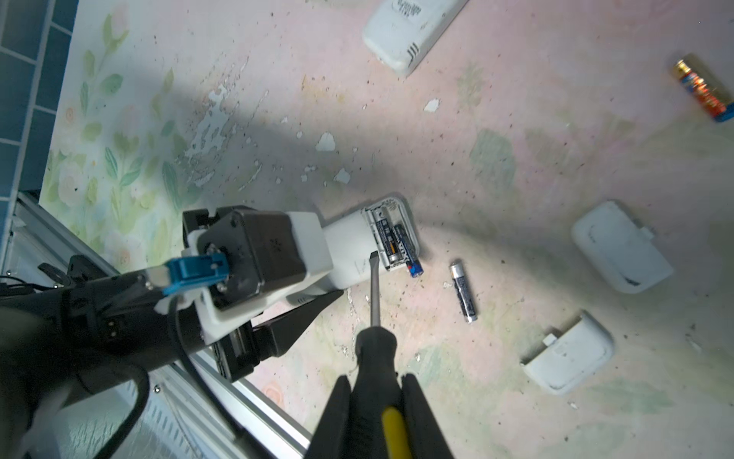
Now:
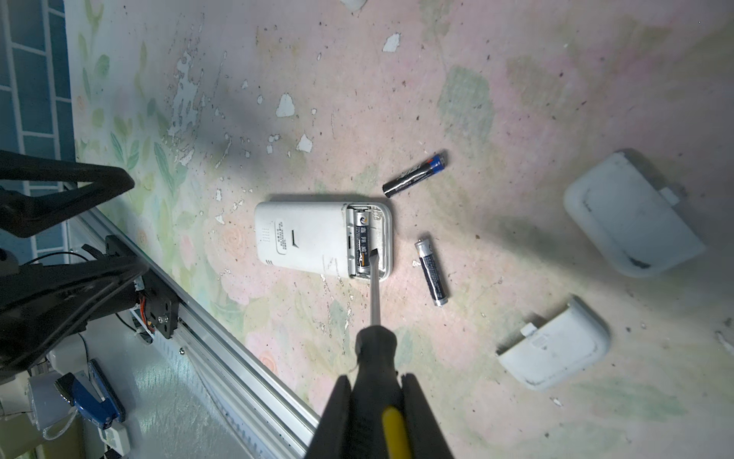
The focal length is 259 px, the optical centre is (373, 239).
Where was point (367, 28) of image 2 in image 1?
[411, 91]
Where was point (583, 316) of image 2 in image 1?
[593, 326]
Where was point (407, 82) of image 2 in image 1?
[444, 136]
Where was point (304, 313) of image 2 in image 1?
[324, 336]
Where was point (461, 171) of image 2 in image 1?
[489, 208]
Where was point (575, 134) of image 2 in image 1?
[577, 186]
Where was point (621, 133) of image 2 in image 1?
[608, 188]
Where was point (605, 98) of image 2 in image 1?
[596, 163]
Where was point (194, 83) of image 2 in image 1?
[226, 112]
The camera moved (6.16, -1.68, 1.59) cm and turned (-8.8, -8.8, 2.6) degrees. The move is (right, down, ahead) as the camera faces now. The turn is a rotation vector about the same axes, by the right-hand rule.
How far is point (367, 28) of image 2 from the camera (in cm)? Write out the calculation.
In image 1: (411, 91)
Lens distortion: small, but non-square pixels can throw off triangulation
Depth by eye ≈ 17.6 cm
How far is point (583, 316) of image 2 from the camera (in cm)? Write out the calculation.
In image 1: (593, 326)
Lens distortion: small
With the camera's turn undone = (593, 326) rotated by (8.8, 8.8, -2.6) degrees = (665, 282)
Disparity in x = 665 − 583 = 82 px
Pixels from centre = 665 − 373 = 292 px
Depth = (focal length × move right − pixels from centre × move ahead) ÷ disparity = (259 × 6.16 − 292 × 1.59) ÷ 82 = (1595.44 − 464.28) ÷ 82 = 1131.16 ÷ 82 = 13.8 cm
